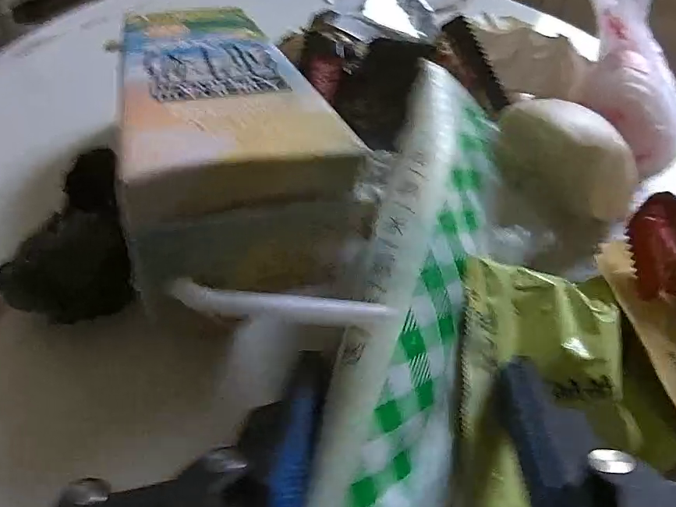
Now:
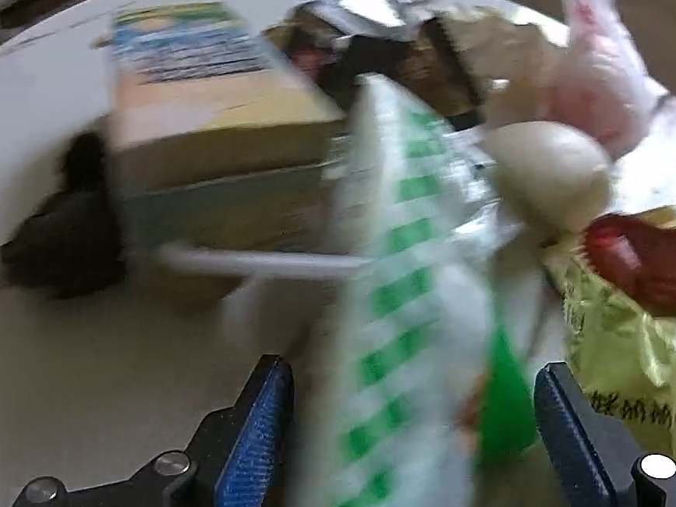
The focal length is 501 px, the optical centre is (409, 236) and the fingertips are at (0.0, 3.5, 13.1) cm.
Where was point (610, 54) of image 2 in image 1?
[642, 71]
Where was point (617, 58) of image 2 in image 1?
[649, 76]
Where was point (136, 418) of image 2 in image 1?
[145, 443]
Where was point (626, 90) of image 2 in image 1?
[658, 110]
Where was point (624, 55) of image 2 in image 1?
[657, 73]
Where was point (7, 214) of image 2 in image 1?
[10, 231]
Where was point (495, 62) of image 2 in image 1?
[523, 75]
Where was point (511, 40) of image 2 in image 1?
[541, 54]
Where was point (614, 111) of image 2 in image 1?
[644, 131]
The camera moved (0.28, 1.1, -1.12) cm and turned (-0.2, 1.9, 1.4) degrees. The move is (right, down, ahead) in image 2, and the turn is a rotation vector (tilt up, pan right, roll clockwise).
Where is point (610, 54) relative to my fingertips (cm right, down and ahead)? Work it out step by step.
Same point in image 1: (642, 71)
Lens distortion: too large to triangulate
Depth by eye: about 25.2 cm
Right of the camera: about 11.4 cm
Down from the camera: about -10.3 cm
Offset = (right, down, depth) - fingertips = (11.4, -10.3, 25.2) - (0.0, 3.5, 13.1) = (11.4, -13.8, 12.1) cm
Between the fingers? no
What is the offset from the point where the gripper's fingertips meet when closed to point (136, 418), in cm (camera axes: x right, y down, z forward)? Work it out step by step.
Same point in image 1: (145, 443)
Lens distortion: too large to triangulate
Depth by eye: about 15.5 cm
Right of the camera: about -10.0 cm
Down from the camera: about 6.7 cm
Offset = (right, down, depth) - fingertips = (-10.0, 6.7, 15.5) - (0.0, 3.5, 13.1) = (-10.0, 3.2, 2.4) cm
Between the fingers? no
